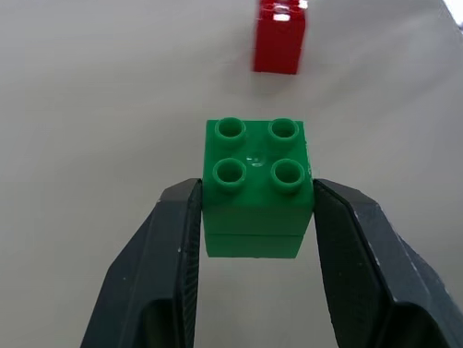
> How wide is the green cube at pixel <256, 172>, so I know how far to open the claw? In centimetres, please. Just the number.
2.9
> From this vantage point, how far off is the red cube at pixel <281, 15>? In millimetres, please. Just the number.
215
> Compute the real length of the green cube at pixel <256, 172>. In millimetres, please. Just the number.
40
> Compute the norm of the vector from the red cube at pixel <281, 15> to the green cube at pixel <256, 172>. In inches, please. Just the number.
5.9
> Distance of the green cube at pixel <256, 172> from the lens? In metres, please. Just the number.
0.099
